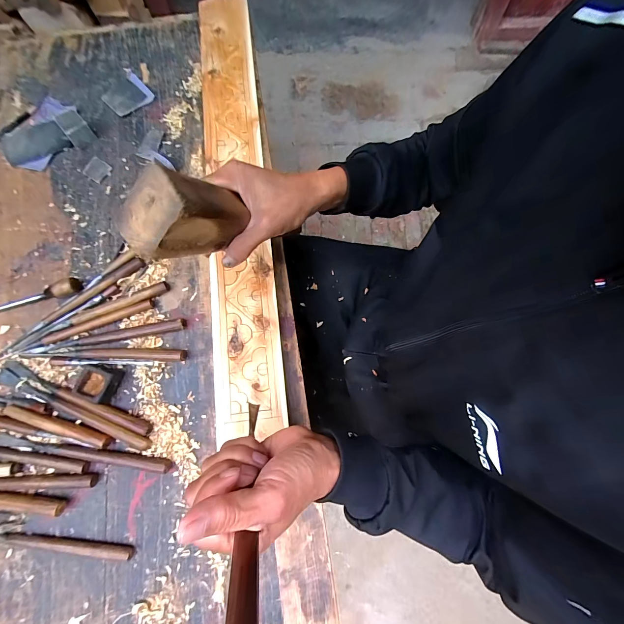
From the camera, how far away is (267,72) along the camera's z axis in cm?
120.4

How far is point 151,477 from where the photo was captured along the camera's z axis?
16.31 inches

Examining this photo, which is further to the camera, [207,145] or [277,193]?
[207,145]

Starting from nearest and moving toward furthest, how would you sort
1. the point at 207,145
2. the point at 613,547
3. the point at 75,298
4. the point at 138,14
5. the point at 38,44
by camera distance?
the point at 613,547
the point at 75,298
the point at 207,145
the point at 38,44
the point at 138,14

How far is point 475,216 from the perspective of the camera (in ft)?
0.916

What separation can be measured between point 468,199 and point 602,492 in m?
0.249

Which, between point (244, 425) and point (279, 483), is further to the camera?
point (244, 425)

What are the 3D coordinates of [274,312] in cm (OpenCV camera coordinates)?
(-5.7, 0.1, 44.6)

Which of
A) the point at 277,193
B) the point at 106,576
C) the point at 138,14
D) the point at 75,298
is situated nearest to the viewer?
the point at 277,193

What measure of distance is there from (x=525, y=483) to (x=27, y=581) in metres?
0.602

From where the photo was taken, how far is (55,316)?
1.520 ft

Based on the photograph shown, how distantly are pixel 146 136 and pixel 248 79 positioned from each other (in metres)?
0.221

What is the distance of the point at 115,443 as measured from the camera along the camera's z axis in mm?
426

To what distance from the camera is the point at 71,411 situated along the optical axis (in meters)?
0.424

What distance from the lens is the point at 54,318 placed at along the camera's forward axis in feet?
1.514

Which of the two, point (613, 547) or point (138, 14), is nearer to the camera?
point (613, 547)

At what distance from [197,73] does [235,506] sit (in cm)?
74.1

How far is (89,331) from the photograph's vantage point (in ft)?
1.515

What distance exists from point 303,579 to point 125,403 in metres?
0.349

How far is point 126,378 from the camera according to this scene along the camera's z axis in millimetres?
448

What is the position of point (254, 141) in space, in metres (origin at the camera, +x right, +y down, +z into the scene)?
(-0.102, -0.301, 0.517)

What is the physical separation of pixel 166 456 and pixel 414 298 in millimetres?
407

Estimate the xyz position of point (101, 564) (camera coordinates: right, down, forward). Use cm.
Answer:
(-28.2, 33.9, 39.2)
